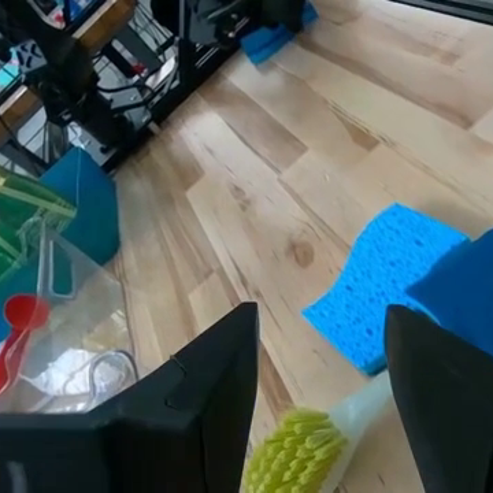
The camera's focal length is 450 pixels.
In a top-bottom mirrored copy of this photo, which side shows the dark blue sponge at (492, 292), right or left? -> right
If this image is rotated 90 degrees clockwise, would the dark blue sponge at (492, 292) end up below or above the gripper? -> below
